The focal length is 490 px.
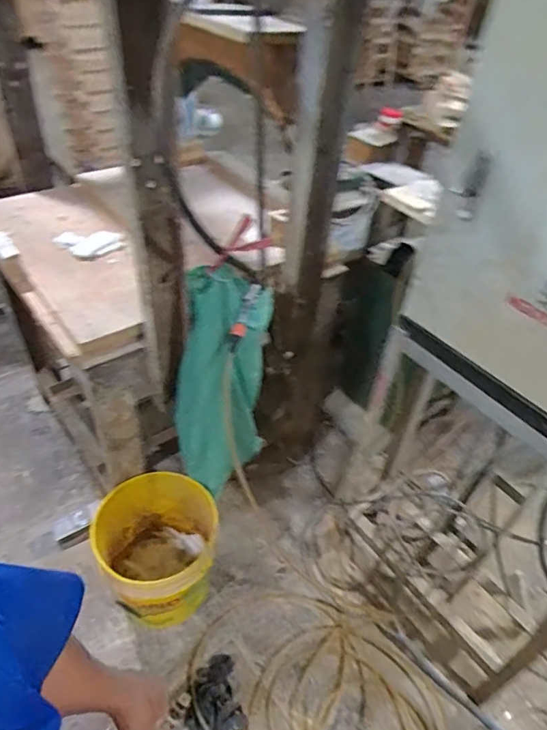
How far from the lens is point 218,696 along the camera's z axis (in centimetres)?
128.1

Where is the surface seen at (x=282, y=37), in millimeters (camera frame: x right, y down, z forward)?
(17, -647, 989)

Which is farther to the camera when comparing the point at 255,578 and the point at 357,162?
the point at 357,162

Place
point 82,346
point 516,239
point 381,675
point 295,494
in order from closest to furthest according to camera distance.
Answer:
point 516,239 < point 82,346 < point 381,675 < point 295,494

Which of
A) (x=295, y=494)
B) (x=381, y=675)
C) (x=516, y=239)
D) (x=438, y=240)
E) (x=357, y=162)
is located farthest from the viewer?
(x=357, y=162)

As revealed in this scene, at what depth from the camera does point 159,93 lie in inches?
29.80

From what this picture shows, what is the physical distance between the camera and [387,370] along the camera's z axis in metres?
1.14

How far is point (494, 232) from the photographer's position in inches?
32.57

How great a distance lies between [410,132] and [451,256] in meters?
1.92

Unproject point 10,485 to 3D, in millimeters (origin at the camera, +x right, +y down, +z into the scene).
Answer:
(-932, 427, 1737)

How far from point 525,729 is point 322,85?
65.07 inches

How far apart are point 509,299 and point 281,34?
67.4 centimetres

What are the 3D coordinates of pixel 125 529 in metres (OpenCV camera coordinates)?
(-0.437, 0.484, 1.443)

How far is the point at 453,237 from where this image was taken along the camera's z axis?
2.890 feet

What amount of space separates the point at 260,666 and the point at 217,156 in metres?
1.61

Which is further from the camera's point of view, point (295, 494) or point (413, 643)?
point (295, 494)

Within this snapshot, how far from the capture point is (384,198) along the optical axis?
210.2 centimetres

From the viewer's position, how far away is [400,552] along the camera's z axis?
1.44m

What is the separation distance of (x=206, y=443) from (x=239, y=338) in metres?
0.39

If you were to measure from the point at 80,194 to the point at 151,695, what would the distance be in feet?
4.39

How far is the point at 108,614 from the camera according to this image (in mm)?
1428

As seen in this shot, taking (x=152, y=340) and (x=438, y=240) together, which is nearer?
(x=438, y=240)

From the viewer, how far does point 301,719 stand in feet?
4.21
